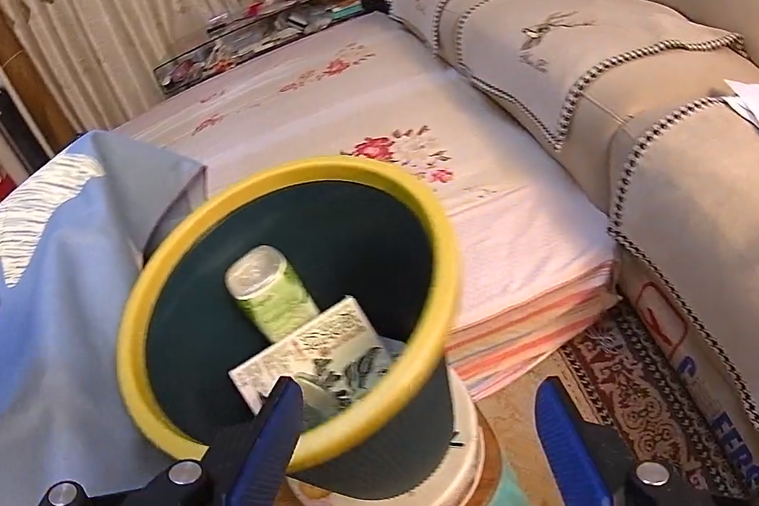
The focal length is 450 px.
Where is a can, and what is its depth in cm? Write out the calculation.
Position in the image: (270, 294)
Edge pixels: (242, 311), (297, 274)
Span in pixels = √((297 − 242)² + (311 − 274)²) = 66 px
Actual span ≈ 5.2 cm
Depth = focal length × actual span / span in pixels = 450 × 5.2 / 66 = 35.5 cm
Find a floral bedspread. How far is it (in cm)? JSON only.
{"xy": [386, 119], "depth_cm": 128.0}
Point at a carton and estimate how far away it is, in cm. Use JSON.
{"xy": [320, 350], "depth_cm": 33.3}
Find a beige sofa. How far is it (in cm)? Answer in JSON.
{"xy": [711, 54], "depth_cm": 72.4}
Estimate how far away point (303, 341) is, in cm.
33.1
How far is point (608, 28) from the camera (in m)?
0.797
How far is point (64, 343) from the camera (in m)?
0.209
